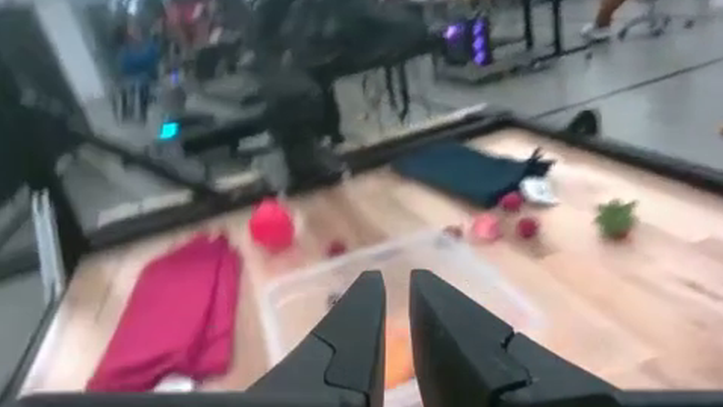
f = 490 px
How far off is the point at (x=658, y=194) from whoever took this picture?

Roughly 0.556 meters from the viewpoint.

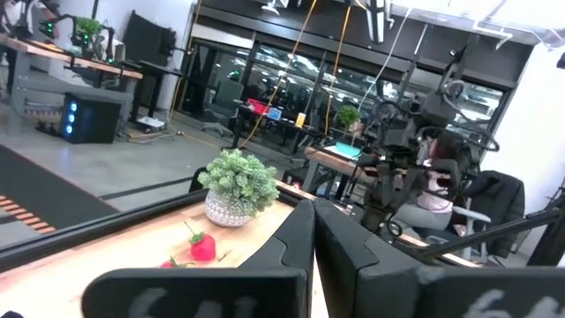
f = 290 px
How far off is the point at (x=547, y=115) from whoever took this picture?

Roughly 3.505 meters from the viewpoint.

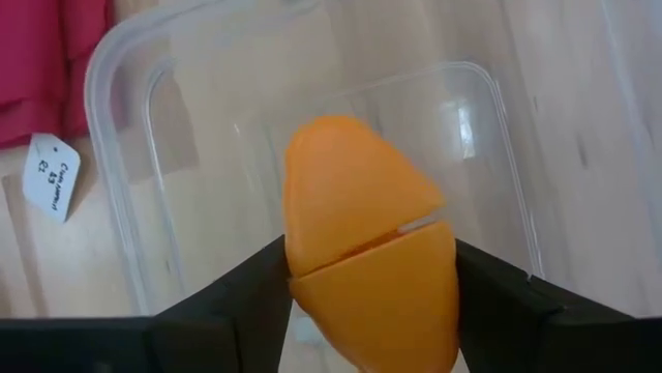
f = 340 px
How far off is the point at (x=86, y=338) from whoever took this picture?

Roughly 0.035 meters from the viewpoint.

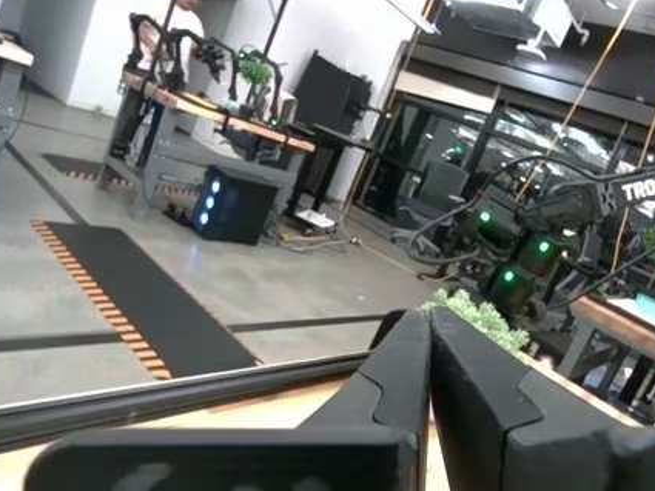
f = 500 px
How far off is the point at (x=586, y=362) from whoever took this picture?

Roughly 2.171 meters from the viewpoint.

